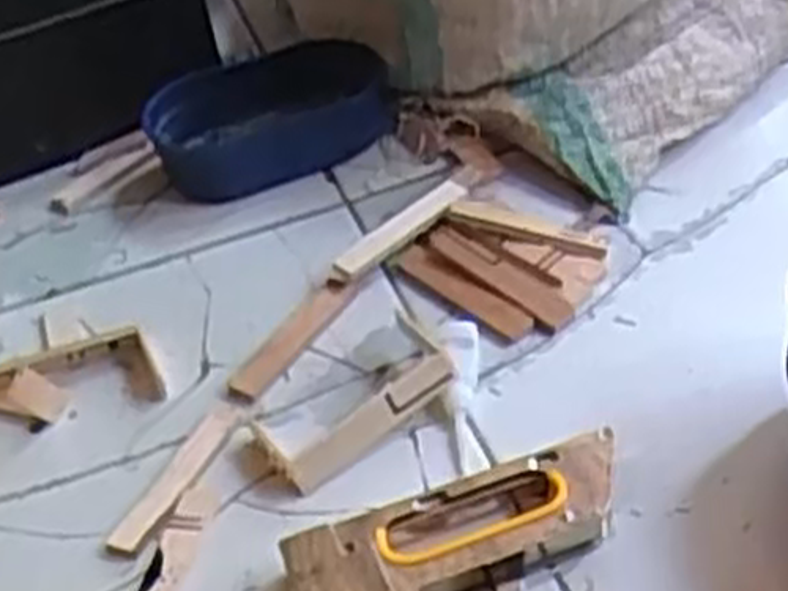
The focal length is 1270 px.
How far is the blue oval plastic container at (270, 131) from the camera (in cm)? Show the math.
Opposite edges: (155, 151), (388, 74)
Physical size ≈ 16.5 cm
Size in the image = sqrt((388 - 155)^2 + (151 - 74)^2) = 245 px
Distance from the camera = focal length * physical size / size in the image = 1270 * 16.5 / 245 = 85.5 cm
